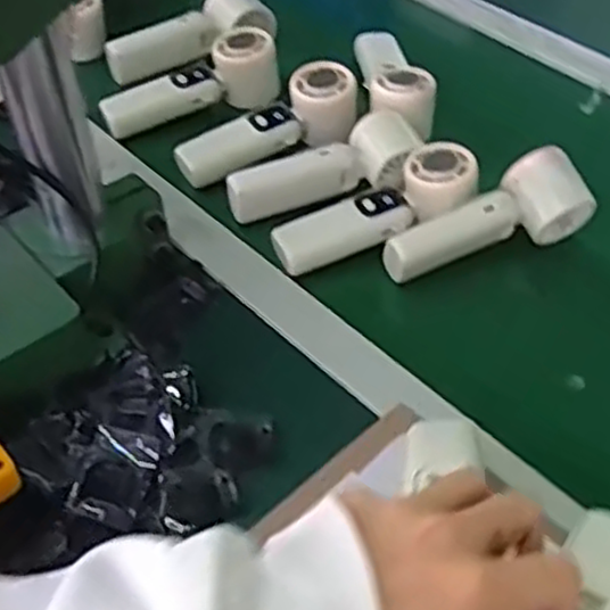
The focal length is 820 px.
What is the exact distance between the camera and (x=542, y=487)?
1.491 ft

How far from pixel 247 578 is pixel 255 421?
0.734ft

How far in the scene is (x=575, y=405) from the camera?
0.67 metres

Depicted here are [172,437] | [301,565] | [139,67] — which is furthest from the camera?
[139,67]

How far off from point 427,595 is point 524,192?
0.39m

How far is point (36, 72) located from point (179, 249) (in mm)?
182

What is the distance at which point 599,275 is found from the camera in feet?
2.13

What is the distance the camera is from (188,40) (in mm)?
805

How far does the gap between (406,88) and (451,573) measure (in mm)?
488

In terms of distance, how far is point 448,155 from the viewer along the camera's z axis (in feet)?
2.06

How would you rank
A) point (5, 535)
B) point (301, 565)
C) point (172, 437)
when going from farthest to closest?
1. point (172, 437)
2. point (5, 535)
3. point (301, 565)

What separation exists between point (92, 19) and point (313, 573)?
0.65m

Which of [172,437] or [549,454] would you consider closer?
[172,437]

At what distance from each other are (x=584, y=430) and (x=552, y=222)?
180mm

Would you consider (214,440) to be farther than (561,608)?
Yes

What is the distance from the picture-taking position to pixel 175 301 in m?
0.59

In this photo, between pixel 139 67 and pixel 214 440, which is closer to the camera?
pixel 214 440

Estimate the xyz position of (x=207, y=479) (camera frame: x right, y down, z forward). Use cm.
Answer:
(-5.9, 10.6, 50.0)

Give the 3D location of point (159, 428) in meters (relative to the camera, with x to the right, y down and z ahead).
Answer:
(-0.089, 0.076, 0.506)

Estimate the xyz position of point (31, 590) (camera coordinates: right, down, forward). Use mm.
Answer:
(-103, 107, 312)

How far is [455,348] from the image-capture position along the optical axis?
25.86 inches

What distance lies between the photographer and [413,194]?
624 mm

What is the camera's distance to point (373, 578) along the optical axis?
300 millimetres
